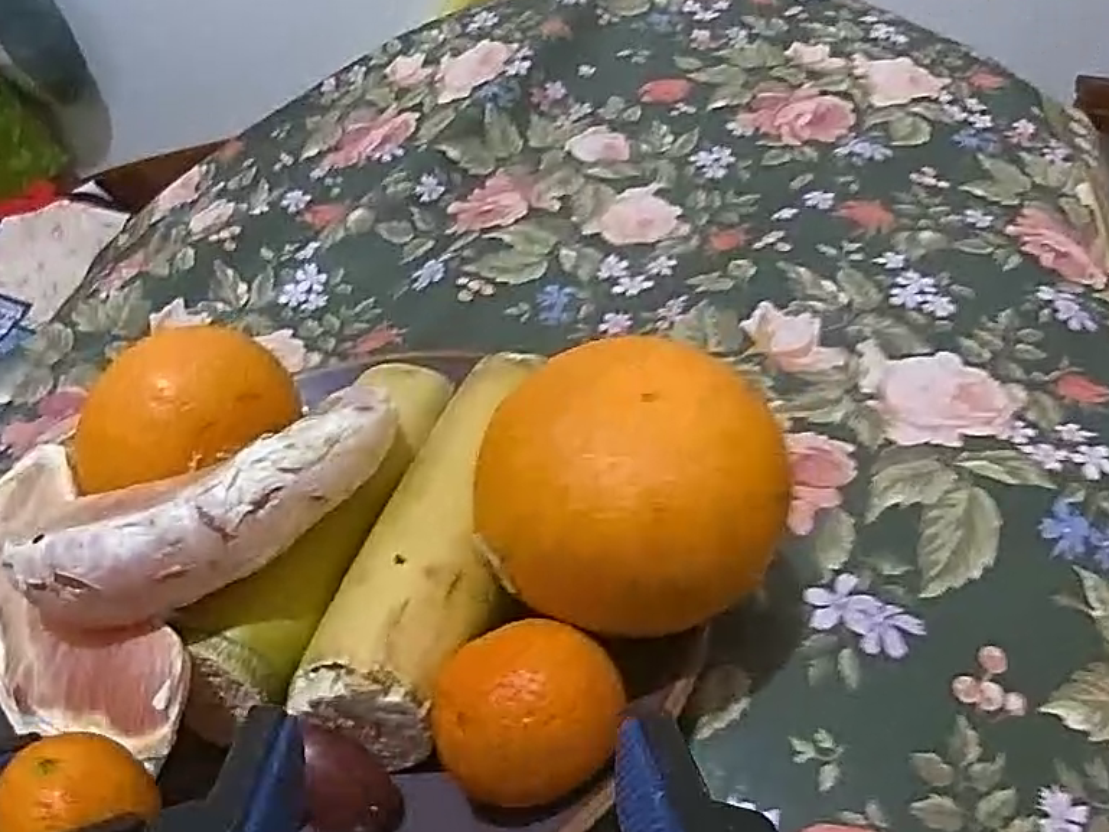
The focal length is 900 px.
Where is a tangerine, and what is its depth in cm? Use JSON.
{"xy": [531, 698], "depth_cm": 15.7}
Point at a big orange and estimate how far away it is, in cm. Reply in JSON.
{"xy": [635, 470], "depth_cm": 15.7}
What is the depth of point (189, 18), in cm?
135.8
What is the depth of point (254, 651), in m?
0.190
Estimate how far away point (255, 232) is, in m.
0.417
